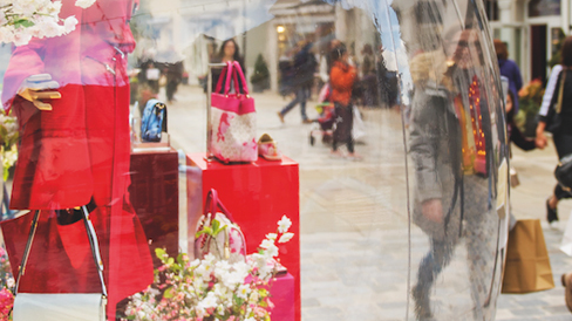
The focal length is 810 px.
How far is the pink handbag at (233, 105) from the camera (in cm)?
206.4
